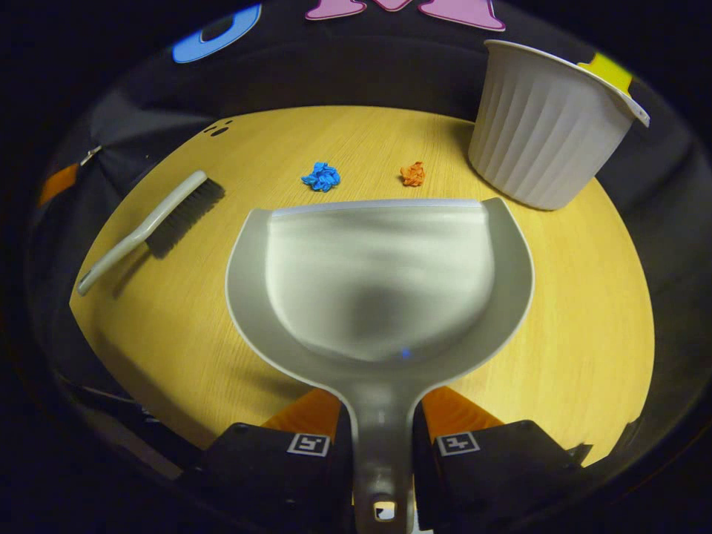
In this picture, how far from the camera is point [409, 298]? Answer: Roughly 16.1 centimetres from the viewpoint.
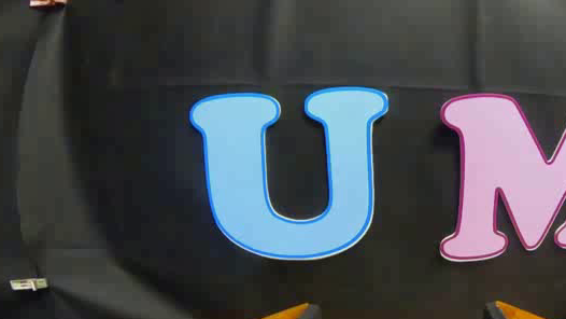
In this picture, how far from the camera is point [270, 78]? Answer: Roughly 52.2 centimetres from the viewpoint.
